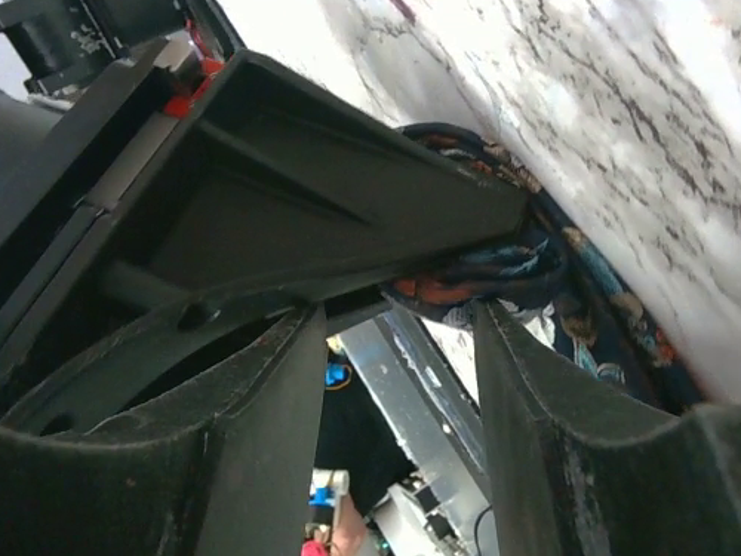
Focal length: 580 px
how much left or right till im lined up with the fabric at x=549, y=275 Right by 3.7 centimetres
